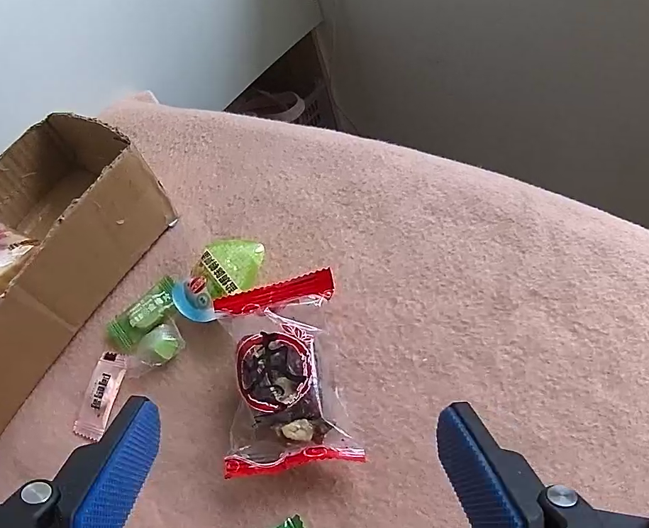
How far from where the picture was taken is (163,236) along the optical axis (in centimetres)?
26.2

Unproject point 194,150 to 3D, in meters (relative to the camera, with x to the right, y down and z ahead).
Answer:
(-0.095, -0.085, 0.306)

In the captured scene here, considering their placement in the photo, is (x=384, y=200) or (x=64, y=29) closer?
(x=384, y=200)

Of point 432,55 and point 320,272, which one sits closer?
point 320,272

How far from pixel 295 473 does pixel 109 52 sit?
0.45 metres

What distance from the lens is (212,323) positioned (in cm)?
21.5

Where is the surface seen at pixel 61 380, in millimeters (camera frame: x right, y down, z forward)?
(-153, 66, 215)

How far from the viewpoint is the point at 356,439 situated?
167mm

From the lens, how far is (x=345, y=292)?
0.21m

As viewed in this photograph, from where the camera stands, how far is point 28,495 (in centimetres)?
6.1

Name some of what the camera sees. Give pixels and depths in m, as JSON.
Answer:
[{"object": "box", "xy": [45, 325], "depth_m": 0.207}, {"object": "red-edged packet", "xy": [282, 389], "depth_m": 0.162}]

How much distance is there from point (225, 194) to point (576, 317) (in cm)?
21.2

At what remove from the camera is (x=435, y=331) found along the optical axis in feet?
0.62

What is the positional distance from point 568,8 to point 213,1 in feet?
1.52

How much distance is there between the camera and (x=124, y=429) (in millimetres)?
90

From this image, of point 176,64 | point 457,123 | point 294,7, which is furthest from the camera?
point 457,123

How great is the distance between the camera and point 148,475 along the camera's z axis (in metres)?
0.17

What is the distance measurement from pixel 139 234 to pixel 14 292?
0.277 feet
